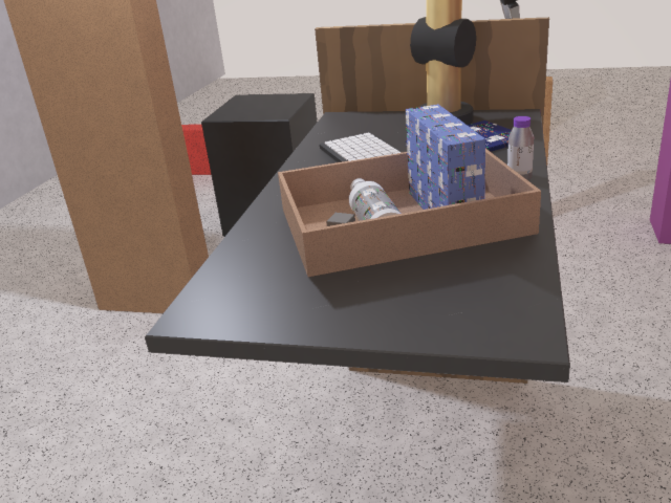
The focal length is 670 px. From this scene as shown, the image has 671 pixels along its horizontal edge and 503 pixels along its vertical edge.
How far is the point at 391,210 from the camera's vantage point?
1.040m

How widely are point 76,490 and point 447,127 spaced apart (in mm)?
1473

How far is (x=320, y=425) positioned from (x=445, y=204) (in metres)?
1.131

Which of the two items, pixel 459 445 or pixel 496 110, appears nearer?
pixel 496 110

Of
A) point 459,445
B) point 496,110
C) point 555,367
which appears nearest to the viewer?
point 555,367

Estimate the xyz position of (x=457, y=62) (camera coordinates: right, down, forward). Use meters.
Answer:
(0.273, -0.423, 1.483)

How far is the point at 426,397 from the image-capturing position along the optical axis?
205.7 cm

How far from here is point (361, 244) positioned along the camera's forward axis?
1.007 metres

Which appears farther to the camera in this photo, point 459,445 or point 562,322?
point 459,445

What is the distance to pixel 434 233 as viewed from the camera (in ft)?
3.366

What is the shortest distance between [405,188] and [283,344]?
19.97 inches

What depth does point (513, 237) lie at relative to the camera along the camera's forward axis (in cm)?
106.1

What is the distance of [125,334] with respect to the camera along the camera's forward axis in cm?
252.1

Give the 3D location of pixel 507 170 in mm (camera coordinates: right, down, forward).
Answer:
(293, -138, 1124)

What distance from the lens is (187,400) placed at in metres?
2.151

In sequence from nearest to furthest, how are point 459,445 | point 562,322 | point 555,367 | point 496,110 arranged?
1. point 555,367
2. point 562,322
3. point 496,110
4. point 459,445

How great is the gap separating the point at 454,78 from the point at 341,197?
0.489 metres

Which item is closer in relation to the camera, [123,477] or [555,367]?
[555,367]

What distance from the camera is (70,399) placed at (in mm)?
2211

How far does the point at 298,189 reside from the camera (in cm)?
121.9

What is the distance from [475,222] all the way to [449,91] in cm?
60.3

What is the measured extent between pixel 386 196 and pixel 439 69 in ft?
1.808

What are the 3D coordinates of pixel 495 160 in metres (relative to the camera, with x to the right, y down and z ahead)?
(0.282, -0.160, 1.168)
